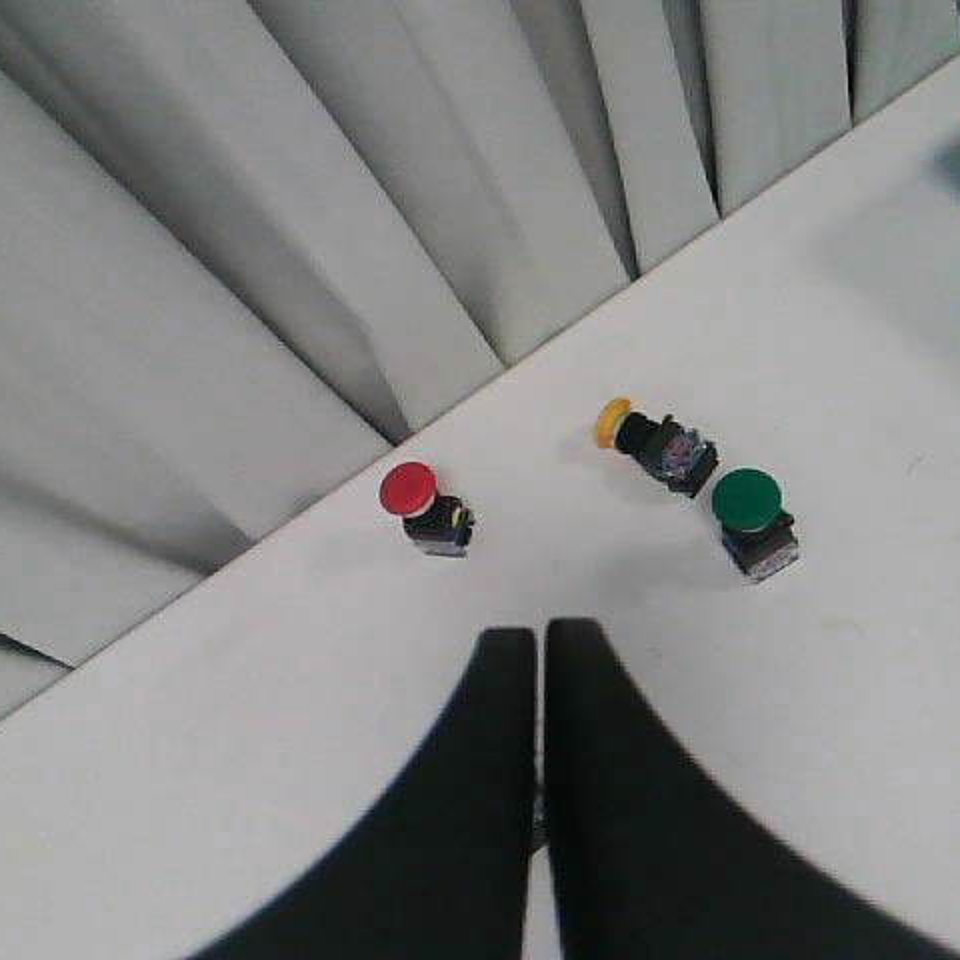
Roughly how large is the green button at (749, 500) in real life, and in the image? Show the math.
True size ≈ 3.7 cm
Edges: (713, 500), (781, 500)
Size in pixels = 781 - 713 = 68 px
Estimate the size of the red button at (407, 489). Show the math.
True size ≈ 3.7 cm
Edges: (381, 489), (437, 489)
Size in pixels = 437 - 381 = 56 px
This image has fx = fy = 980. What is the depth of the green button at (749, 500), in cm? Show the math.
Depth = focal length * true size / size in pixels = 980 * 3.7 / 68 = 53.3 cm
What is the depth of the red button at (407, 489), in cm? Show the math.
Depth = focal length * true size / size in pixels = 980 * 3.7 / 56 = 64.8 cm
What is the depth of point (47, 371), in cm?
55.7
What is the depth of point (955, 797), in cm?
50.3
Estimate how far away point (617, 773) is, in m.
0.08
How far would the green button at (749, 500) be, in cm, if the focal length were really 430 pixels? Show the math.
Depth = focal length * true size / size in pixels = 430 * 3.7 / 68 = 23.4 cm
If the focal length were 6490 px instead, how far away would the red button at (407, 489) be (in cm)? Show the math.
Depth = focal length * true size / size in pixels = 6490 * 3.7 / 56 = 428.8 cm
